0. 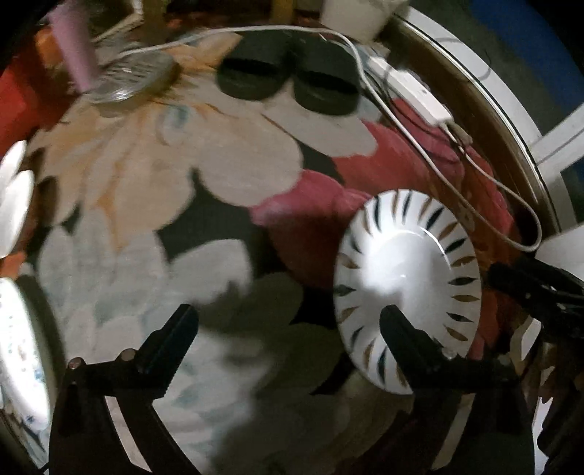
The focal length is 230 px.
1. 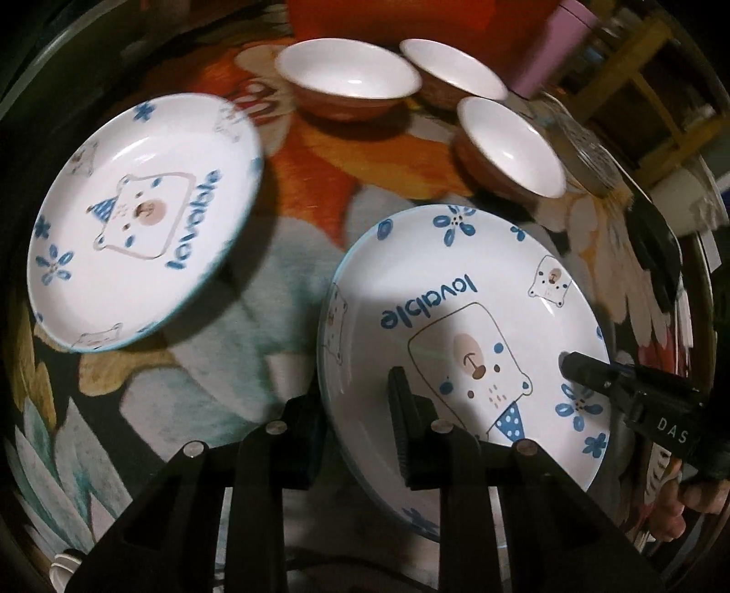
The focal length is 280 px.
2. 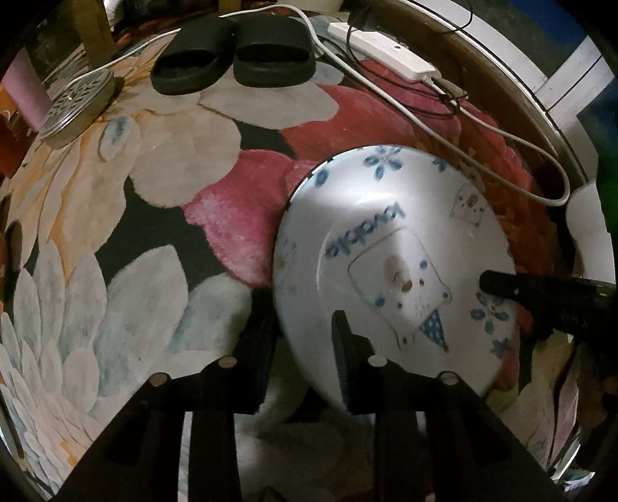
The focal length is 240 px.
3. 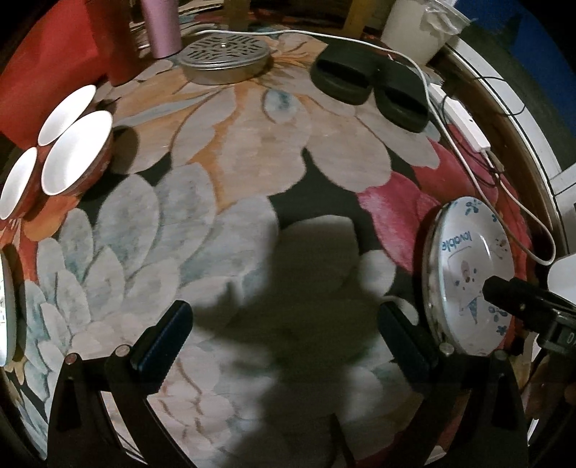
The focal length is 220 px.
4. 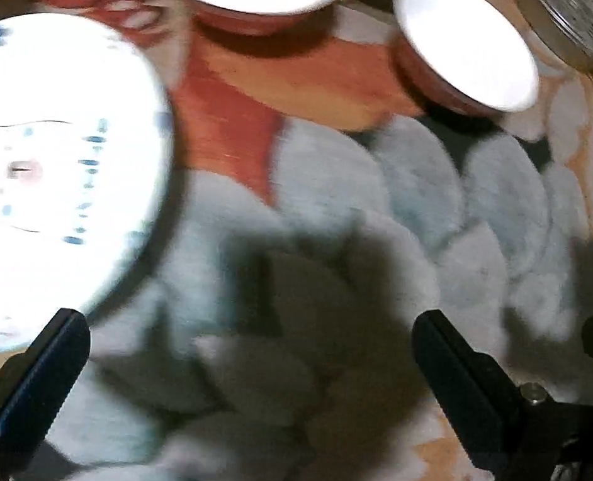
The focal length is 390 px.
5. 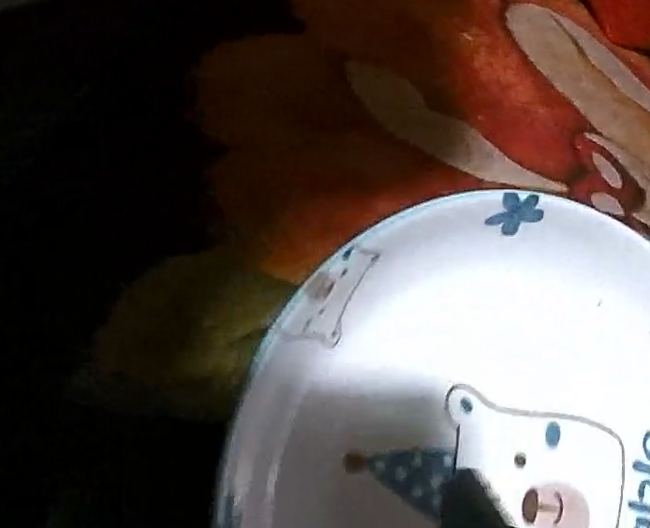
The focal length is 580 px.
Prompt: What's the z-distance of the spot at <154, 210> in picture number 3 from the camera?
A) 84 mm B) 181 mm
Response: B) 181 mm

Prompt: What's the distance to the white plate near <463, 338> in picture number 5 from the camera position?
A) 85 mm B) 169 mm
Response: B) 169 mm

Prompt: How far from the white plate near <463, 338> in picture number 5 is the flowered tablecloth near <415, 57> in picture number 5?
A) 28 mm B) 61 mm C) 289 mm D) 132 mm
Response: D) 132 mm

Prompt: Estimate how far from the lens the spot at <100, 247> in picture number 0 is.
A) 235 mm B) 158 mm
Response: B) 158 mm

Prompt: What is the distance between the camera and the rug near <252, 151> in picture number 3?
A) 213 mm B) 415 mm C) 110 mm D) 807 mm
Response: A) 213 mm

